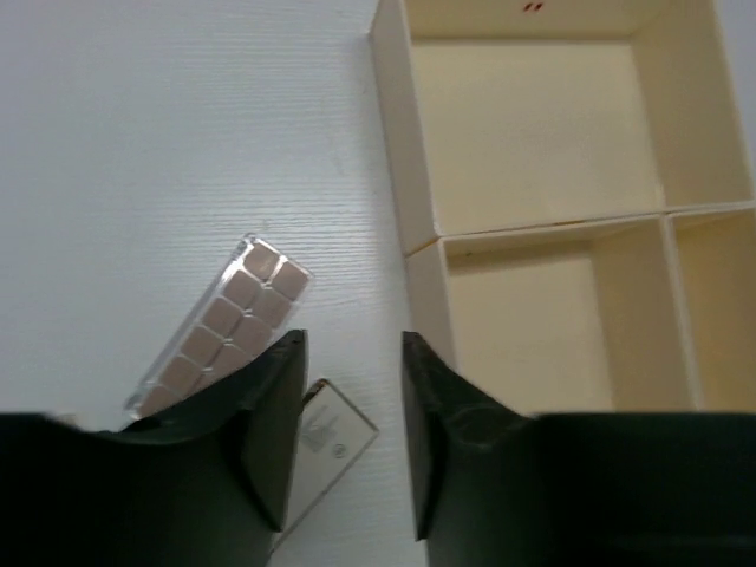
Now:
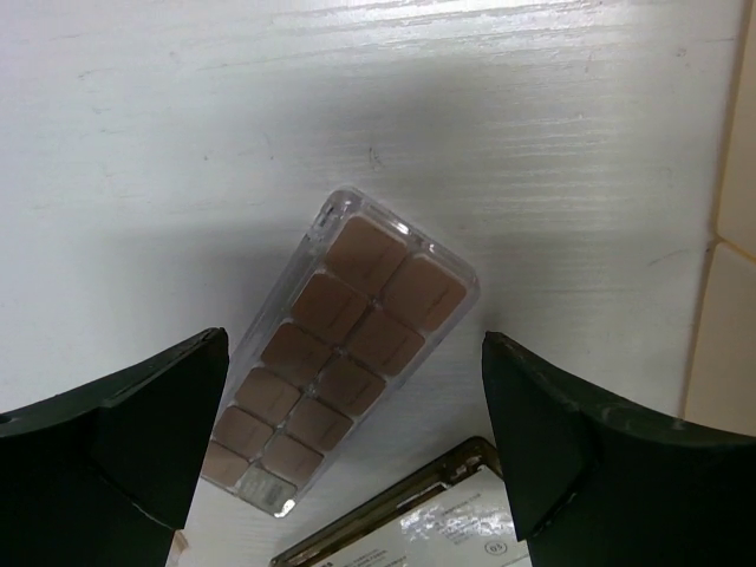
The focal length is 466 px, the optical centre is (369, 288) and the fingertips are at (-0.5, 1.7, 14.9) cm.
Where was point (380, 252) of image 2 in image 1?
[268, 258]
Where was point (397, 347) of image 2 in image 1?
[277, 309]
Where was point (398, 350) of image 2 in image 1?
[277, 310]
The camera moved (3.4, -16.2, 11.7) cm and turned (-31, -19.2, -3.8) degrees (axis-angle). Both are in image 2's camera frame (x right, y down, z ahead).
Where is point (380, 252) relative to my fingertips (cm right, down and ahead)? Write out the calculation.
In image 1: (268, 258)
Lens distortion: small
With the camera's turn undone = (268, 258) rotated by (31, 19.2, 3.8) degrees = (438, -37)
Shift in y = -37 − 252 = -289 px
Pixels from centre = -37 − 288 = -325 px
Depth = (focal length × move down − pixels from centre × move ahead) / shift = (466 × (-16.2) − (-325) × 11.7) / (-289) = (-7549.2 − (-3802.5)) / (-289) = -3746.7 / (-289) = 13.0 cm
Right of the camera = (x − centre x) × depth / focal length = (380 − 369) × 13.0 / 466 = 0.3 cm
Down from the camera = (y − centre y) × depth / focal length = (252 − 288) × 13.0 / 466 = -1.0 cm
From the fingertips = (right, down, depth) − fingertips = (0.3, -1.0, 13.0) − (-0.5, 1.7, 14.9) = (0.8, -2.7, -1.9) cm
Between the fingers? no
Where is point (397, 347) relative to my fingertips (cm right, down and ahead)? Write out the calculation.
In image 1: (277, 309)
Lens distortion: small
With the camera's turn undone = (277, 309) rotated by (31, 19.2, 3.8) degrees = (445, 33)
Shift in y = 33 − 347 = -314 px
Pixels from centre = 33 − 288 = -255 px
Depth = (focal length × move down − pixels from centre × move ahead) / shift = (466 × (-16.2) − (-255) × 11.7) / (-314) = (-7549.2 − (-2983.5)) / (-314) = -4565.7 / (-314) = 14.5 cm
Right of the camera = (x − centre x) × depth / focal length = (397 − 369) × 14.5 / 466 = 0.9 cm
Down from the camera = (y − centre y) × depth / focal length = (347 − 288) × 14.5 / 466 = 1.8 cm
From the fingertips = (right, down, depth) − fingertips = (0.9, 1.8, 14.5) − (-0.5, 1.7, 14.9) = (1.4, 0.1, -0.4) cm
Between the fingers? yes
